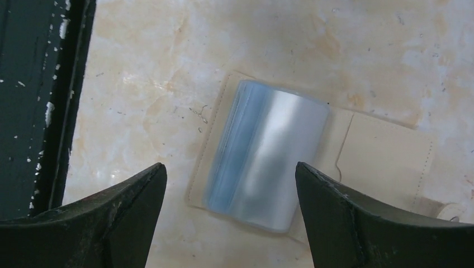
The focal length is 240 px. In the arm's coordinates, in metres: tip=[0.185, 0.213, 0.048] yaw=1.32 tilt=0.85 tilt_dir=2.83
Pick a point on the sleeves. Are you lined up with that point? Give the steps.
Sleeves: pixel (262, 162)
Going straight down, the gripper lands at: (229, 163)
Error right in the image: about 0.025 m
Error up in the image: about 0.000 m
Image right, in the arm's axes = (cos(yaw), sin(yaw)) = (cos(1.32), sin(1.32)) = (0.248, 0.969)
Image up, in the arm's axes = (-sin(yaw), cos(yaw)) = (-0.969, 0.248)
Move = error right * image right + error up * image up = 0.025 * (0.248, 0.969) + 0.000 * (-0.969, 0.248) = (0.006, 0.024) m
Goal = tip + move = (0.185, 0.213) + (0.006, 0.024) = (0.191, 0.237) m
Length of the move = sqrt(0.006^2 + 0.024^2) = 0.025 m
Lined up (within 0.02 m)? 0.025 >= 0.02, so no
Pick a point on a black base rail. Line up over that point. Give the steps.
Black base rail: pixel (33, 100)
Going straight down, the gripper lands at: (229, 163)
Error right in the image: about -0.145 m
Error up in the image: about 0.045 m
Image right, in the arm's axes = (cos(yaw), sin(yaw)) = (cos(1.32), sin(1.32)) = (0.248, 0.969)
Image up, in the arm's axes = (-sin(yaw), cos(yaw)) = (-0.969, 0.248)
Move = error right * image right + error up * image up = -0.145 * (0.248, 0.969) + 0.045 * (-0.969, 0.248) = (-0.080, -0.129) m
Goal = tip + move = (0.185, 0.213) + (-0.080, -0.129) = (0.105, 0.084) m
Length of the move = sqrt((-0.080)^2 + (-0.129)^2) = 0.152 m
Lined up already (within 0.02 m)? 0.152 >= 0.02, so no
